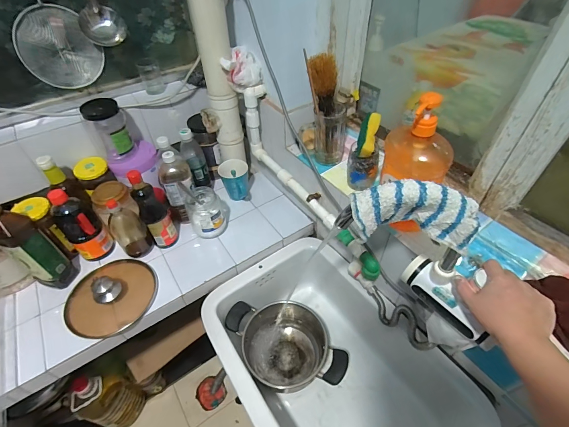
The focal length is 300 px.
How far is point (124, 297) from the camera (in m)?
0.69
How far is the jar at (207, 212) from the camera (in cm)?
84.5
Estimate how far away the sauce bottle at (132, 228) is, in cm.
78.7
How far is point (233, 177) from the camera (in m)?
0.88
